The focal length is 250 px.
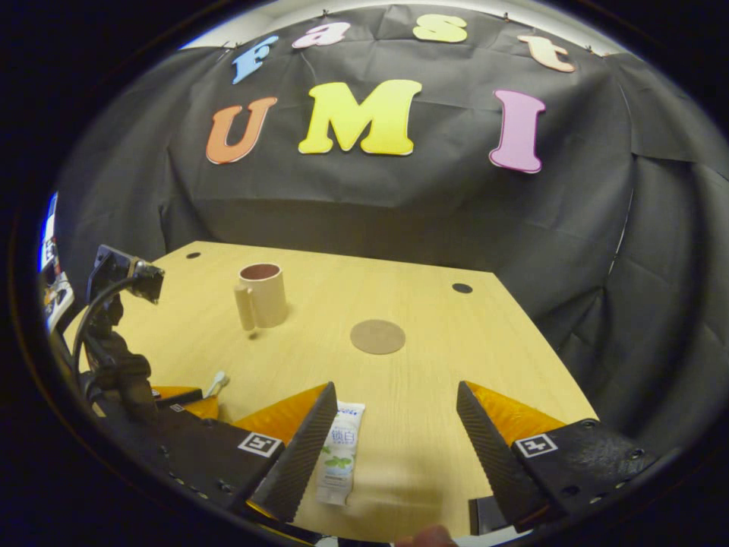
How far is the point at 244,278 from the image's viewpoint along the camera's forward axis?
354 millimetres

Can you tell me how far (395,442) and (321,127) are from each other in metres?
0.851

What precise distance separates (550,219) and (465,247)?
293mm

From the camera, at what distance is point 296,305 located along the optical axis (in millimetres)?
460

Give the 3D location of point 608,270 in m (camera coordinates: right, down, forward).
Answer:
(0.800, -0.020, 0.497)

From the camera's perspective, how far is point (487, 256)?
658 mm

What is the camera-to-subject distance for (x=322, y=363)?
32.7 cm

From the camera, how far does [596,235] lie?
489 mm

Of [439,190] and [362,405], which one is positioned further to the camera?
[439,190]

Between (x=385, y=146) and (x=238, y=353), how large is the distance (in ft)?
2.195

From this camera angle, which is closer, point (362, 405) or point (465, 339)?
point (362, 405)

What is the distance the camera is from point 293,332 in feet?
1.269

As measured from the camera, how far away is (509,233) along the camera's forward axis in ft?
1.997

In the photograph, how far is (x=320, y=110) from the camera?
23.54 inches

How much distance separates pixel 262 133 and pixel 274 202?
0.983 feet

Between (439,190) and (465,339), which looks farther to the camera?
(439,190)

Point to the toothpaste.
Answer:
(341, 453)

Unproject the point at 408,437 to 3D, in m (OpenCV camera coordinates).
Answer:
(0.042, 0.213, 0.214)
